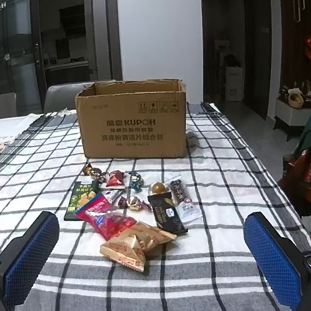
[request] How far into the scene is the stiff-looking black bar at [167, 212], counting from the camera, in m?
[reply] 0.330
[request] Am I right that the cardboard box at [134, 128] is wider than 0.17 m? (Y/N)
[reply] Y
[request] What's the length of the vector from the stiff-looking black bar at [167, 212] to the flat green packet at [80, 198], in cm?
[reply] 14.5
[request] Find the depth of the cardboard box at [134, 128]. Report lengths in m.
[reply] 0.472
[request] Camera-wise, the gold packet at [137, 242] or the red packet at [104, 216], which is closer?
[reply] gold packet
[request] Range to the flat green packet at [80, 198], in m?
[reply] 0.360
